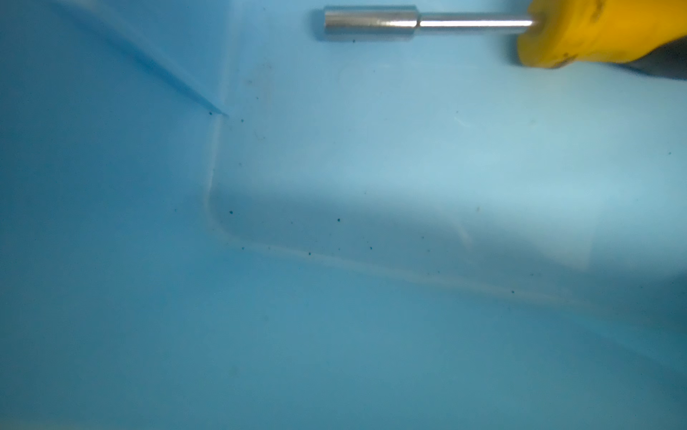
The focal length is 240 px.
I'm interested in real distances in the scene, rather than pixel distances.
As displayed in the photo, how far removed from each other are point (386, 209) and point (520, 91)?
0.192ft

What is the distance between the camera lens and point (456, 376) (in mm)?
64

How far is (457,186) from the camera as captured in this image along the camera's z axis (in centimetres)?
8.7

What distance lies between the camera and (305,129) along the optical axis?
0.088 m

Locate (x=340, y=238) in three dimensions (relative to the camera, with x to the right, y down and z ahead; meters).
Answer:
(0.000, 0.010, 0.091)

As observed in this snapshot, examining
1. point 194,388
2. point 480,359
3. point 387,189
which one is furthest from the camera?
point 387,189

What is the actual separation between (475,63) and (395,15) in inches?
1.23

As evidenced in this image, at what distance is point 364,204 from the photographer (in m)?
0.092

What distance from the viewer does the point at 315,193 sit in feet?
0.303

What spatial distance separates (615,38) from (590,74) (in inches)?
0.45

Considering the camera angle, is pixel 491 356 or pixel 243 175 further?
pixel 243 175

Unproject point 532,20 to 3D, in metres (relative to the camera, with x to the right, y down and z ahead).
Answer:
(0.063, -0.058, 0.078)

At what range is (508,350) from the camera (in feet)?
0.231

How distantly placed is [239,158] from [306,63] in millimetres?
41

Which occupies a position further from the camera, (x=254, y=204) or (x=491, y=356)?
(x=254, y=204)

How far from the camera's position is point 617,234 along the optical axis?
8.8 centimetres

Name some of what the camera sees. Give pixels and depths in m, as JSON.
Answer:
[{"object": "yellow-handled nut driver", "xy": [371, 22], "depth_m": 0.078}]

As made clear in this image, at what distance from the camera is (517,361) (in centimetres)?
6.7
